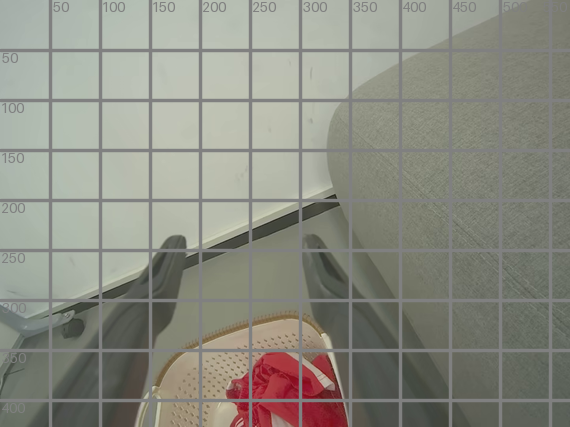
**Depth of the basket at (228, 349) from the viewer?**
19.0 inches

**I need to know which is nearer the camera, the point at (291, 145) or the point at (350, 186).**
the point at (350, 186)

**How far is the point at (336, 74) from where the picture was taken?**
24.7 inches

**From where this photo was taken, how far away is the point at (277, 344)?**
19.1 inches

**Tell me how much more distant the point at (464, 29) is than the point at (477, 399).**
14.2 inches

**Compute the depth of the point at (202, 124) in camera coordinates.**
25.0 inches

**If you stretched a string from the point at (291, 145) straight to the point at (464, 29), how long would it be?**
15.7 inches

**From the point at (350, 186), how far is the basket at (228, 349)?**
13.4 inches

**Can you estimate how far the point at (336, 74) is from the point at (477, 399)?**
23.1 inches

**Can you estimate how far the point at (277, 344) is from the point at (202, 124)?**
18.8 inches

